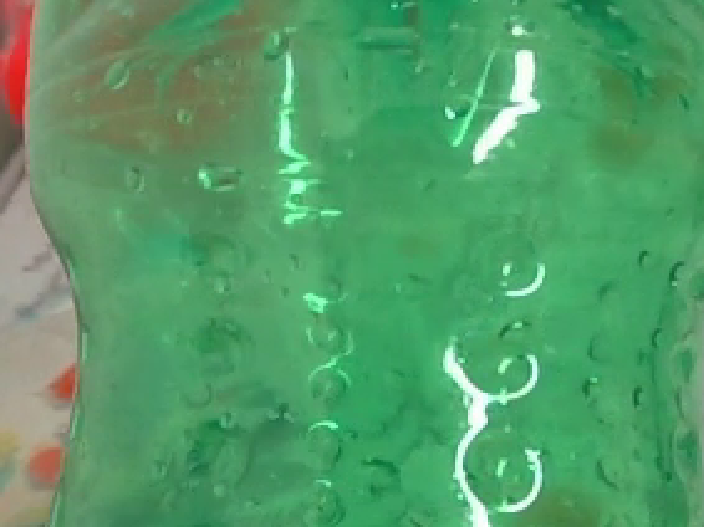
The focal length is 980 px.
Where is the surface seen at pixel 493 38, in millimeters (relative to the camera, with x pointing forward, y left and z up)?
(63, -9, 14)

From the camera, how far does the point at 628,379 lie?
68 millimetres

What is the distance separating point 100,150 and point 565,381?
1.36 inches

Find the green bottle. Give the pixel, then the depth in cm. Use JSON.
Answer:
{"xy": [384, 324], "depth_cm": 6.2}

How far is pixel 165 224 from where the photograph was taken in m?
0.064

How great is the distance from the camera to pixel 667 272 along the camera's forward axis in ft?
0.232

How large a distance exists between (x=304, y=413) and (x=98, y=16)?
32mm

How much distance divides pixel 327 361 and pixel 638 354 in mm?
23

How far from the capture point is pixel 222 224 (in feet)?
0.205

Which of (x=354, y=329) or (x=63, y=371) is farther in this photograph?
(x=63, y=371)

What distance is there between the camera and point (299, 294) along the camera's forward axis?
0.062 m

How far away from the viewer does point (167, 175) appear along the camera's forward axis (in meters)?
0.063

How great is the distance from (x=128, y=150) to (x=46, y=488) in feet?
1.124

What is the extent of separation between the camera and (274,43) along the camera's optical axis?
0.062 meters

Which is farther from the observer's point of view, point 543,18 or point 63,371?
point 63,371

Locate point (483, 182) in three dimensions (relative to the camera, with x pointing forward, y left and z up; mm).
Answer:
(63, -8, 5)

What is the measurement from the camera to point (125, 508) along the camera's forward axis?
0.214ft

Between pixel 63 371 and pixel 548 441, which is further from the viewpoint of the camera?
pixel 63 371
